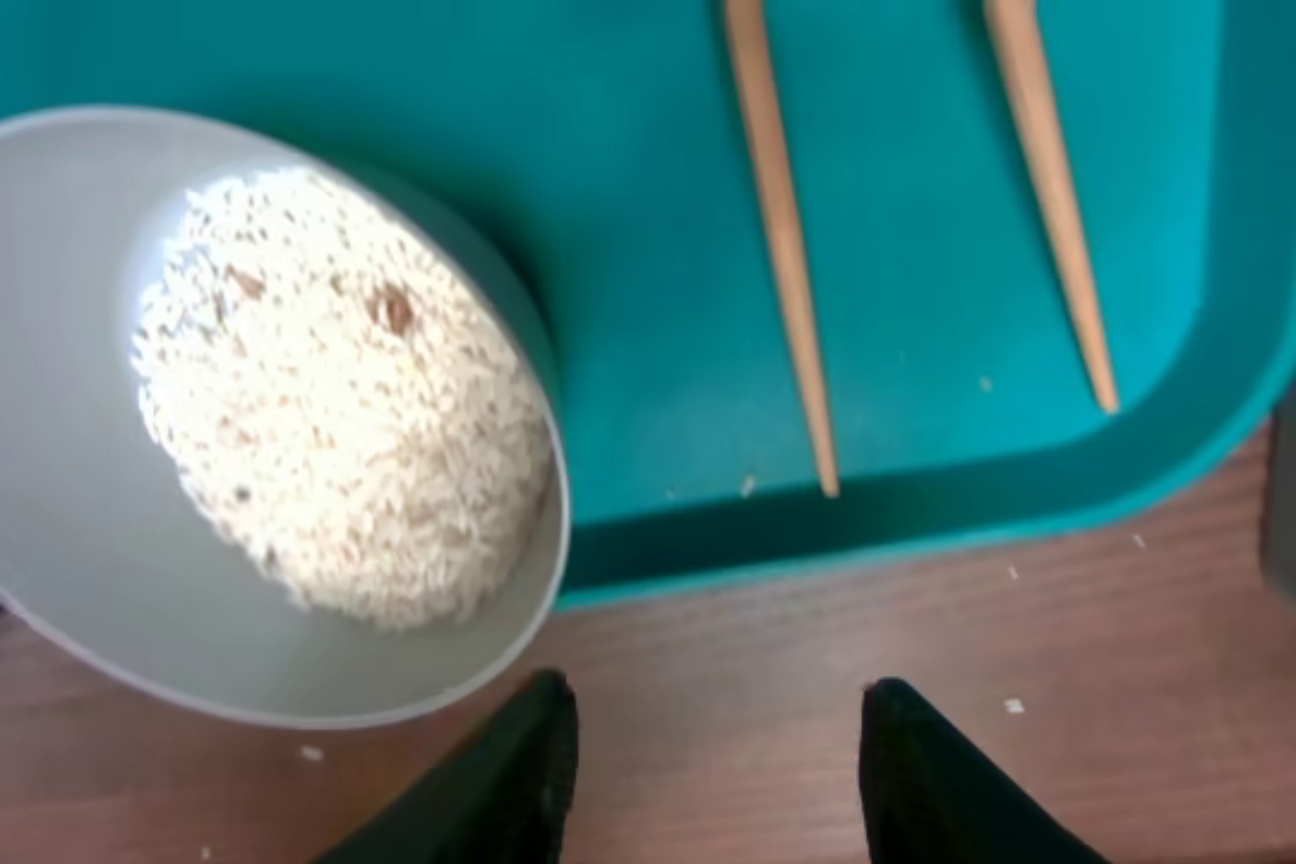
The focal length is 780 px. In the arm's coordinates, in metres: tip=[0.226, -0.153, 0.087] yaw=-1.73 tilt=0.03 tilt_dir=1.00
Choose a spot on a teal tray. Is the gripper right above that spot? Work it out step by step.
Teal tray: at (546, 106)
Spot straight below the gripper: (730, 410)
Offset right in the picture ≈ -0.036 m
Offset up in the picture ≈ 0.063 m
Picture right, in the arm's axes = (cos(yaw), sin(yaw)) = (cos(-1.73), sin(-1.73)) = (-0.159, -0.987)
Picture up, in the arm's axes = (-sin(yaw), cos(yaw)) = (0.987, -0.159)
Move = offset right × picture right + offset up × picture up = -0.036 × (-0.159, -0.987) + 0.063 × (0.987, -0.159) = (0.068, 0.026) m
Target = tip + move = (0.226, -0.153) + (0.068, 0.026) = (0.294, -0.127) m
Length of the move = √(0.068² + 0.026²) = 0.073 m
Lined up (within 0.02 m)? 0.073 ≥ 0.02, so no
